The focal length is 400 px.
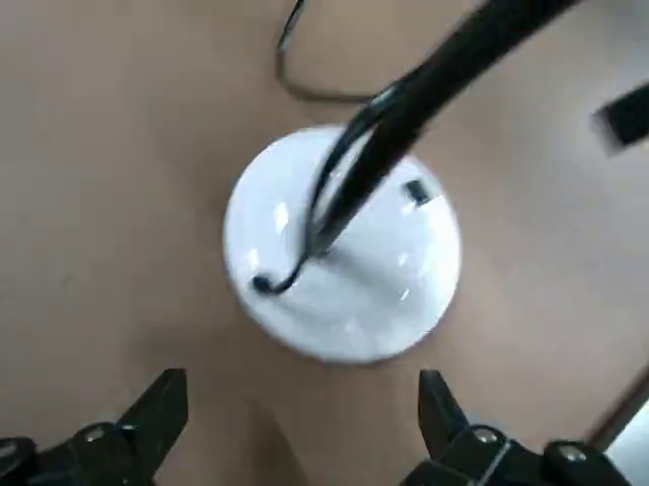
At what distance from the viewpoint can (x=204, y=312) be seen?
206mm

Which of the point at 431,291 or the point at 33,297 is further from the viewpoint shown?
the point at 431,291

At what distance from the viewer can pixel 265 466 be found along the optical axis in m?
0.190

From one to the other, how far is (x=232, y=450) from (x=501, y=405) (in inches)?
6.21

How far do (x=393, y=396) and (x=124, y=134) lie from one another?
0.708ft

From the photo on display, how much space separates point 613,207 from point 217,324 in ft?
1.058

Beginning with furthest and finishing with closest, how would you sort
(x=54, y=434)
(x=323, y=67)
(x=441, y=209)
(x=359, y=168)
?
(x=323, y=67) > (x=441, y=209) > (x=54, y=434) > (x=359, y=168)

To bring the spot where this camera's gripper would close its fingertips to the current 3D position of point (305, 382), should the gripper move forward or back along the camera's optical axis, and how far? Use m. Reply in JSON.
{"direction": "forward", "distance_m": 0.052}

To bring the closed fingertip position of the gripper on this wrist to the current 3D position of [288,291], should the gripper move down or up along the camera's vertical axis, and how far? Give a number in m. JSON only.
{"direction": "up", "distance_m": 0.027}

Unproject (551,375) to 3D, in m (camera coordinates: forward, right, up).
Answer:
(0.252, 0.145, -0.082)

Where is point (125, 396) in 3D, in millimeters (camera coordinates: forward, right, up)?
(182, -94, -69)

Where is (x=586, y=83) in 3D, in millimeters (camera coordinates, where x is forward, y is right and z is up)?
(366, 244, 155)

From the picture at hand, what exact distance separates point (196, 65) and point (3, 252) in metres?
0.156

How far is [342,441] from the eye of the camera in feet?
0.667

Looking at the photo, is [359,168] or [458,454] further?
[359,168]

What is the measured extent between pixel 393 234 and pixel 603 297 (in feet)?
0.566

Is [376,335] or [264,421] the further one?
[376,335]

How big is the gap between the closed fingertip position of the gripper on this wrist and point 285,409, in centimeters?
5.6

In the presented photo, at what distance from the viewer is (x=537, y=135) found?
32.4 centimetres

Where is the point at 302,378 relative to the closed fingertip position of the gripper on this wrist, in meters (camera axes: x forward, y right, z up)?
(0.052, -0.004, -0.018)

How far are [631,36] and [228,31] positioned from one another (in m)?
0.419

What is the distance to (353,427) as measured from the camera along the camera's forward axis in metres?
0.207

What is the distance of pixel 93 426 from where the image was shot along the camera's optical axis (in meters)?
0.098

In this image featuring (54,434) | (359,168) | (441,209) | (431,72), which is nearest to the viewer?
(431,72)

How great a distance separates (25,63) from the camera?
22.5 cm

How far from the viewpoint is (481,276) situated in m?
0.262

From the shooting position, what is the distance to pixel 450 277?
0.244m
